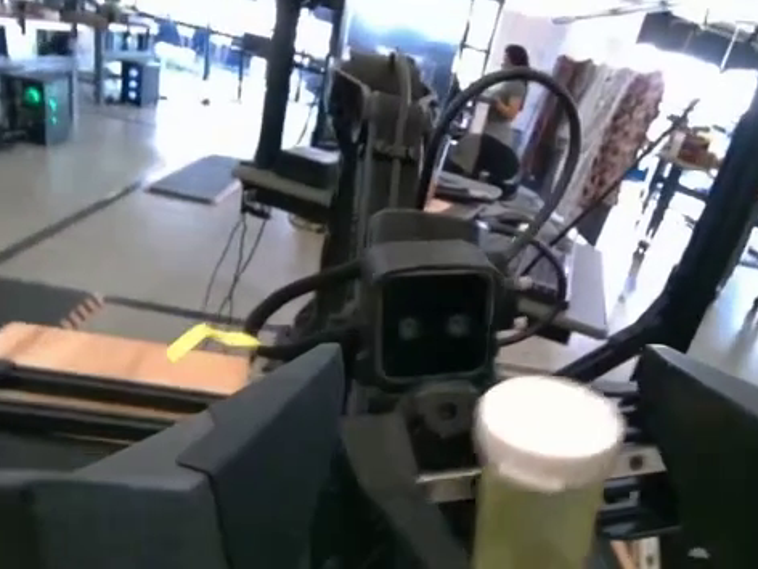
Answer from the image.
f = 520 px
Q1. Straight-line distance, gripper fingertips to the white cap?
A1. 1.9 centimetres

